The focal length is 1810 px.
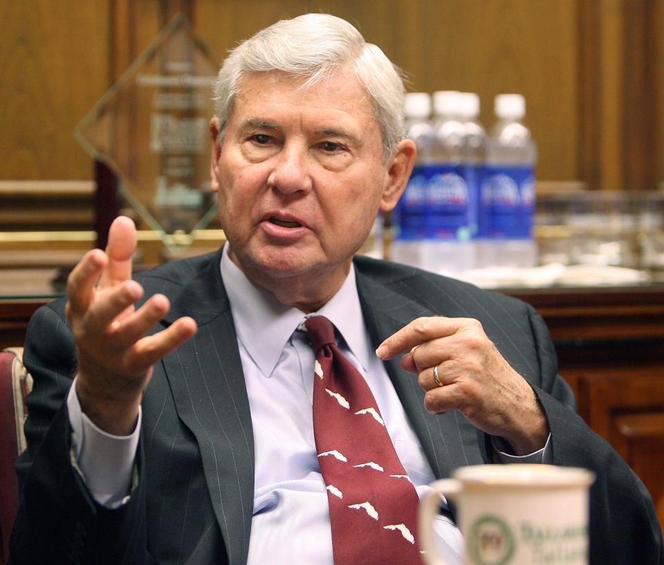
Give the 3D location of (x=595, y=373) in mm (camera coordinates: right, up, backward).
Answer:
(563, -195, -3863)

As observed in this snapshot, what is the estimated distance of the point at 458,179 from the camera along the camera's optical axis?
4367mm

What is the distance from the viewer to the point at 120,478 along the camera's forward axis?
210 centimetres

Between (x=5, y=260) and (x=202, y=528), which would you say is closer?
(x=202, y=528)

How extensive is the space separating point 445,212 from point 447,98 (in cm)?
50

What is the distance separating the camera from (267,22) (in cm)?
559

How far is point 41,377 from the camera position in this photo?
8.60ft

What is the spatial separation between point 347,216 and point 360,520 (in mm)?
691

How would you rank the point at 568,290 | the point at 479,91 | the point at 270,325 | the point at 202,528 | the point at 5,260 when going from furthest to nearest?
1. the point at 479,91
2. the point at 5,260
3. the point at 568,290
4. the point at 270,325
5. the point at 202,528

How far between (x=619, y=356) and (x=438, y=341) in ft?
5.52

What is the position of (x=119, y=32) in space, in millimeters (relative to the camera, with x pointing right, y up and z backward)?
(-620, 728, -5277)

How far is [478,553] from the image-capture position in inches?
52.9

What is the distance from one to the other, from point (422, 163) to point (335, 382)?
1.53 metres

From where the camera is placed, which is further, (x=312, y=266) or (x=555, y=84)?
(x=555, y=84)

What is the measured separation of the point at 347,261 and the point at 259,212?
0.40 m

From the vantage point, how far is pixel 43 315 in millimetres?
2721

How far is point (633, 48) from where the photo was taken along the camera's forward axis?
20.1 ft

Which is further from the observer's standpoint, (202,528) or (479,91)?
(479,91)

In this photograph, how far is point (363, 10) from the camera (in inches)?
226

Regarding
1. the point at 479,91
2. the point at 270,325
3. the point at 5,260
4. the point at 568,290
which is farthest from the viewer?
the point at 479,91

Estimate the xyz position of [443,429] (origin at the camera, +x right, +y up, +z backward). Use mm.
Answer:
(182, -239, -2951)

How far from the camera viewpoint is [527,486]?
129 cm

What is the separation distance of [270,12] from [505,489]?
442 centimetres
